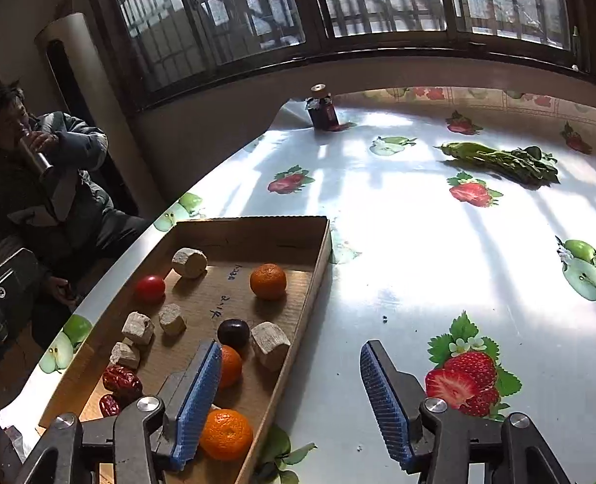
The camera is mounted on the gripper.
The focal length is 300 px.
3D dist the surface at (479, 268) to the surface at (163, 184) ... 2132 millimetres
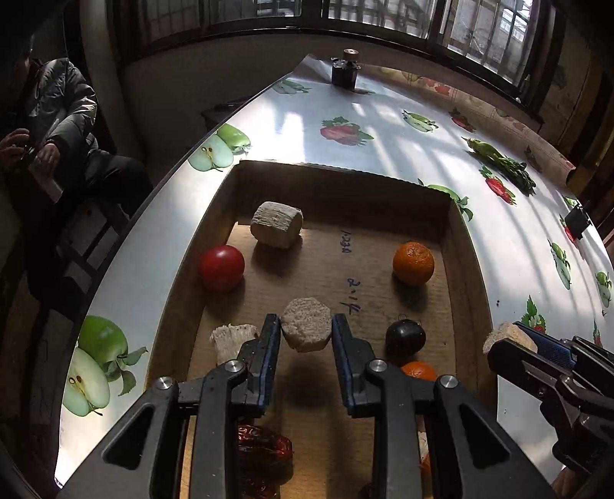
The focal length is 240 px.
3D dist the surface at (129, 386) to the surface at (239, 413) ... 121 millimetres
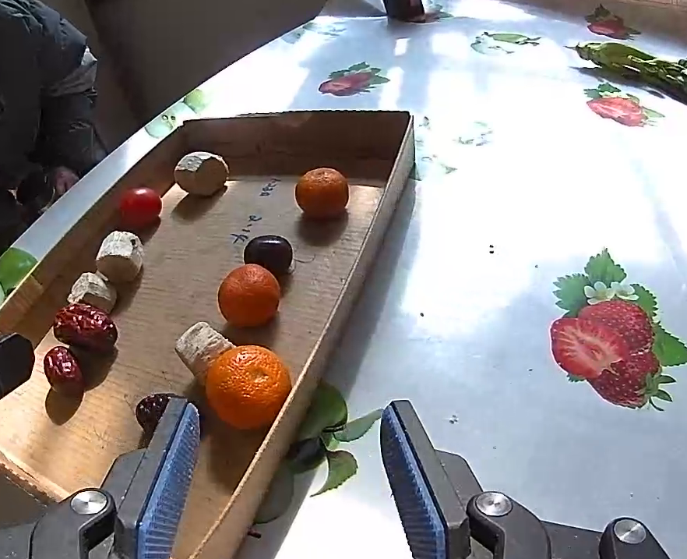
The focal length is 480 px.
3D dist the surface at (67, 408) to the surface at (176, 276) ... 105 millimetres
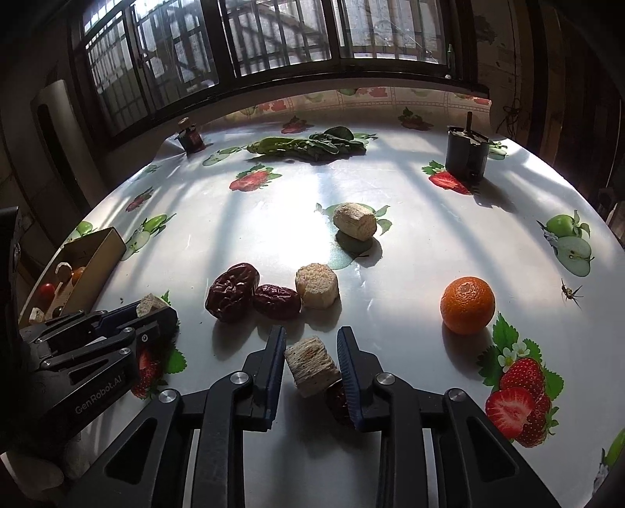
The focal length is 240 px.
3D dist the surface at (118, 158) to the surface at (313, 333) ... 2033 millimetres
